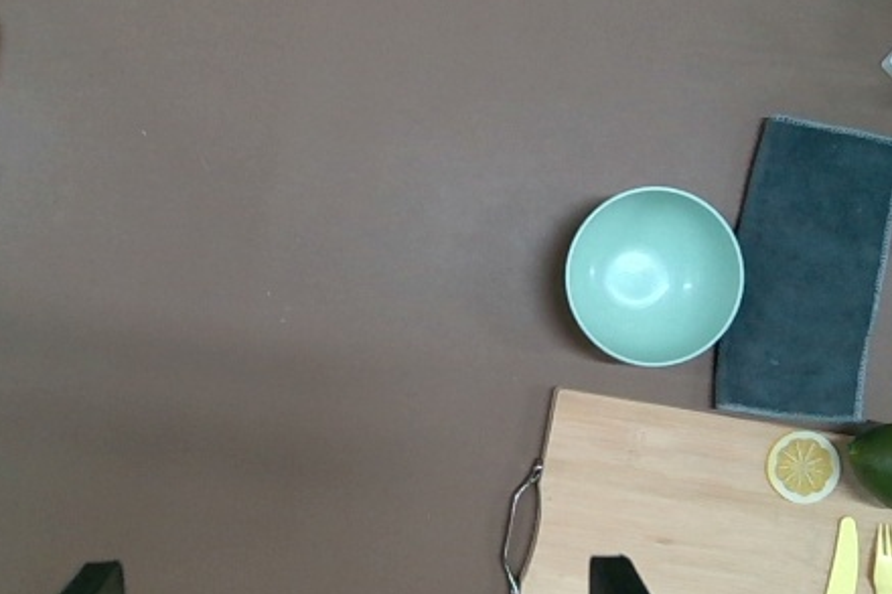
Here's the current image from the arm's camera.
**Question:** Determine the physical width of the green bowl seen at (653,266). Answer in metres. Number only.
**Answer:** 0.13

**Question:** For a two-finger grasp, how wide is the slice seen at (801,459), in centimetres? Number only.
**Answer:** 6

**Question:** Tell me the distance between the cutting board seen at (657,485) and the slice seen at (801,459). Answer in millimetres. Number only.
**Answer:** 117

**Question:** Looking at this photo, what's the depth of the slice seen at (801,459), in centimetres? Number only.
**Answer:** 62

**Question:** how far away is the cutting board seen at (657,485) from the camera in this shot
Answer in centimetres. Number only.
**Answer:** 63

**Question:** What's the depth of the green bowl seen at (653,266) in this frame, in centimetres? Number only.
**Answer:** 62

